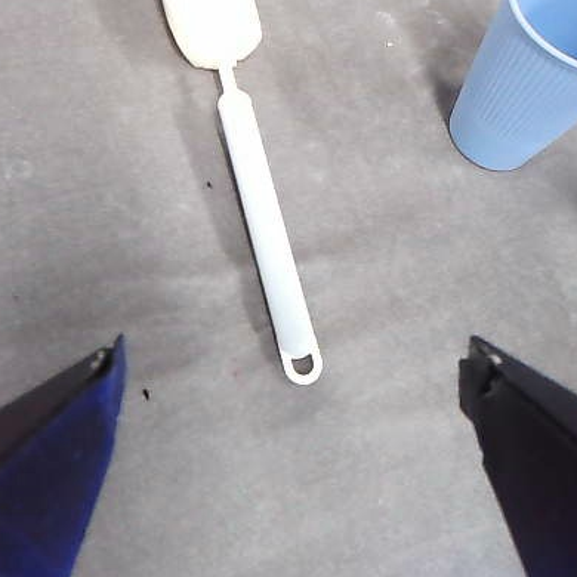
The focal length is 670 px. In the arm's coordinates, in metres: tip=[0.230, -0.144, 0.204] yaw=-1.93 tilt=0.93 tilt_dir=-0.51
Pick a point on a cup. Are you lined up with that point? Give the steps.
Cup: at (551, 70)
Going straight down, the gripper lands at: (211, 518)
Error right in the image ≈ 0.143 m
Error up in the image ≈ 0.188 m
Image right, in the arm's axes = (cos(yaw), sin(yaw)) = (cos(-1.93), sin(-1.93)) = (-0.352, -0.936)
Image up, in the arm's axes = (-sin(yaw), cos(yaw)) = (0.936, -0.352)
Move = error right × image right + error up × image up = 0.143 × (-0.352, -0.936) + 0.188 × (0.936, -0.352) = (0.126, -0.200) m
Goal = tip + move = (0.230, -0.144) + (0.126, -0.200) = (0.356, -0.344) m
Distance to move = √(0.126² + (-0.200)²) = 0.236 m
Lined up (within 0.02 m)? 0.236 ≥ 0.02, so no
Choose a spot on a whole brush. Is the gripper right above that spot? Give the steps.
Whole brush: at (240, 122)
Going straight down, the gripper lands at: (211, 518)
Error right in the image ≈ 0.001 m
Error up in the image ≈ 0.198 m
Image right, in the arm's axes = (cos(yaw), sin(yaw)) = (cos(-1.93), sin(-1.93)) = (-0.352, -0.936)
Image up, in the arm's axes = (-sin(yaw), cos(yaw)) = (0.936, -0.352)
Move = error right × image right + error up × image up = 0.001 × (-0.352, -0.936) + 0.198 × (0.936, -0.352) = (0.185, -0.071) m
Goal = tip + move = (0.230, -0.144) + (0.185, -0.071) = (0.415, -0.215) m
Distance to move = √(0.185² + (-0.071)²) = 0.198 m
Lined up (within 0.02 m)? 0.198 ≥ 0.02, so no
